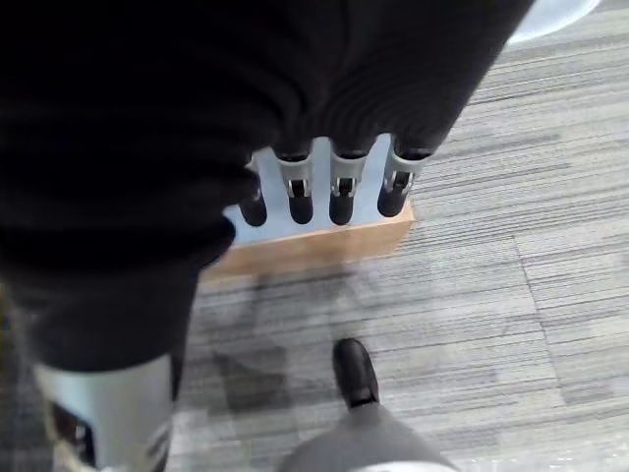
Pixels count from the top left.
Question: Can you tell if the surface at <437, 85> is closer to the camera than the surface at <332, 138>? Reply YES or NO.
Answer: YES.

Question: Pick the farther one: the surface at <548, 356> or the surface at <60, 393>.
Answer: The surface at <548, 356>.

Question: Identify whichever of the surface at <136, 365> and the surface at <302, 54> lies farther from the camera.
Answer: The surface at <136, 365>.

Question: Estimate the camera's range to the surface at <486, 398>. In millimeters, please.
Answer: Approximately 542 mm.

